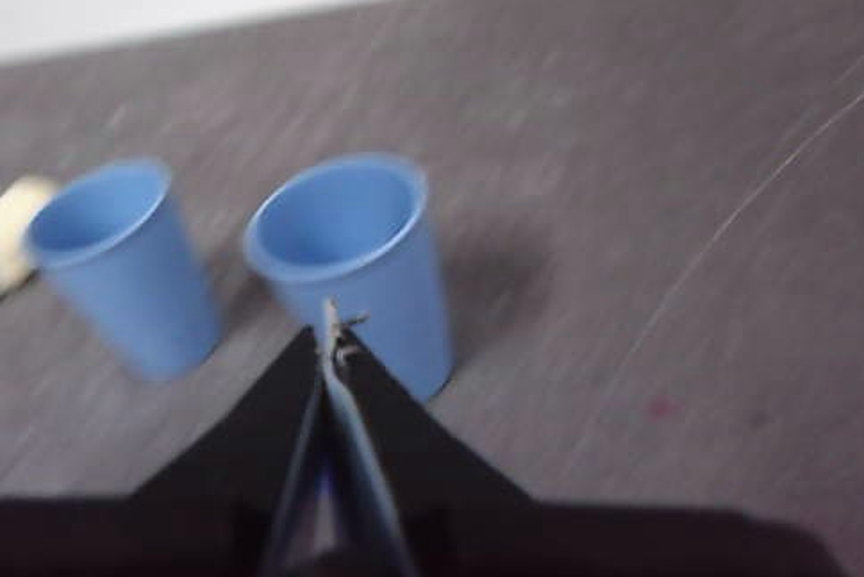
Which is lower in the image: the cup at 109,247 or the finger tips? The finger tips
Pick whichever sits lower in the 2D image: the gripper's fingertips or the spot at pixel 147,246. The gripper's fingertips
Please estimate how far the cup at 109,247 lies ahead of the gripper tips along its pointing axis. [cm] 24.5 centimetres
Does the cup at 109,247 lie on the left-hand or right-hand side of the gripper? Left
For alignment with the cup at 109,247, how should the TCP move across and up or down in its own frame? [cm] 10.7 centimetres to the left; 9.6 centimetres down
